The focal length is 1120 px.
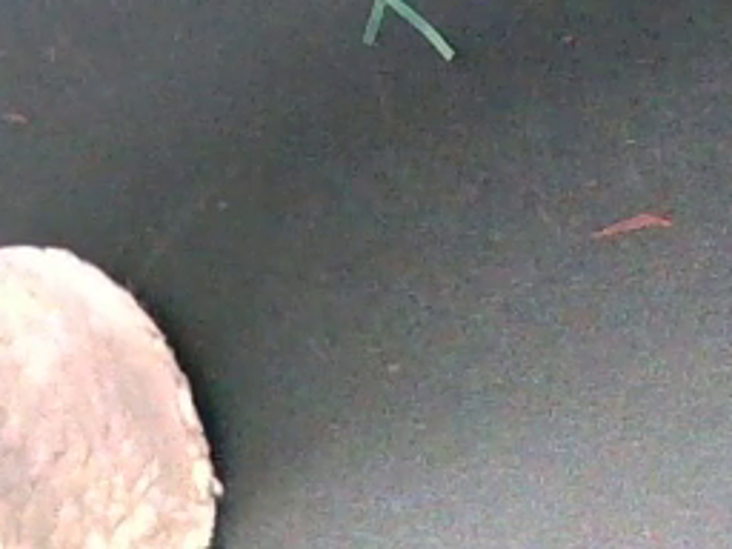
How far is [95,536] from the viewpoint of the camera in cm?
18.1

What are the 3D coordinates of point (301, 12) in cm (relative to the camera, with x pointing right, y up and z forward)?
(-1.1, 4.5, 19.6)

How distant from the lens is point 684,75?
0.537ft

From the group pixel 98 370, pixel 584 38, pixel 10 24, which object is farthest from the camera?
pixel 10 24

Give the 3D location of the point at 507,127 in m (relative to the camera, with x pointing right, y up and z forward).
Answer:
(0.023, 0.023, 0.179)

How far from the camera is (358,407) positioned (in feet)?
0.66

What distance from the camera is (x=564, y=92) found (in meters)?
0.17

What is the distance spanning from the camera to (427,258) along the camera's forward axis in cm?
19.0

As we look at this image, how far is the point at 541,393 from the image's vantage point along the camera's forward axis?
18.2cm

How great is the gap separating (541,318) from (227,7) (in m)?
0.08

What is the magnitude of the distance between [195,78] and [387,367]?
2.53 inches

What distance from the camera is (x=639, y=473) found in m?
0.17

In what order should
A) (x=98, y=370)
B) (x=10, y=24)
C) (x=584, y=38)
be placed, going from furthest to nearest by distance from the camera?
1. (x=10, y=24)
2. (x=98, y=370)
3. (x=584, y=38)

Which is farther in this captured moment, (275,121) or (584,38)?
(275,121)

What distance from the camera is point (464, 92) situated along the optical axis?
0.598ft

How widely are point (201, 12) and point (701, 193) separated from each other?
0.317ft

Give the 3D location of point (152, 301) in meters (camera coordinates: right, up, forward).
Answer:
(-0.042, -0.006, 0.222)

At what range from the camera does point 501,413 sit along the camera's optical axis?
186mm

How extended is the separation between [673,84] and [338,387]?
3.10 inches

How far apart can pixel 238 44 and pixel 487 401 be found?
0.08 m

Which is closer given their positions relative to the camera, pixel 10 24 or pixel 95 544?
pixel 95 544

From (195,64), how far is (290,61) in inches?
0.82

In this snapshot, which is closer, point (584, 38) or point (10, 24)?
point (584, 38)
